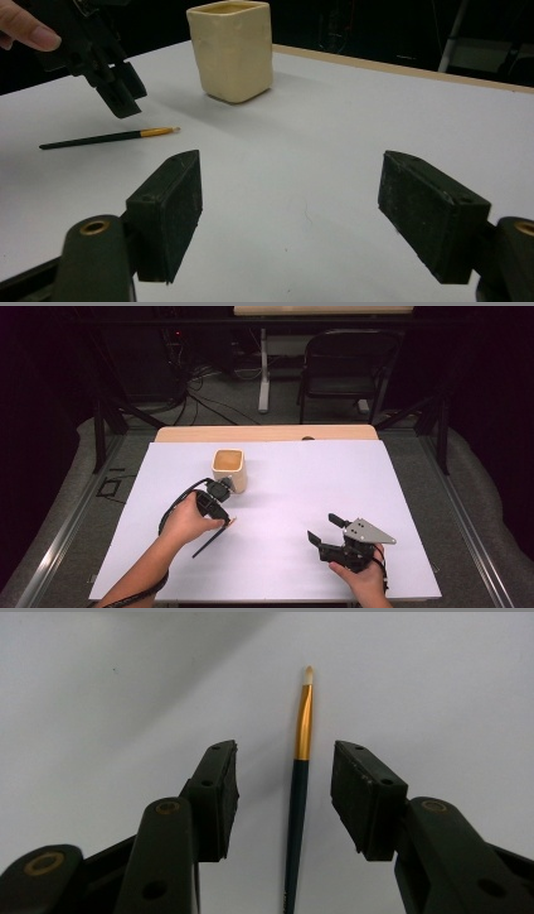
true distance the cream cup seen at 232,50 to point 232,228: 7.9 inches
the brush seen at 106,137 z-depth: 11.7 inches
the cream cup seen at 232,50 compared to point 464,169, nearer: Point 464,169
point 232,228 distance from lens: 7.7 inches
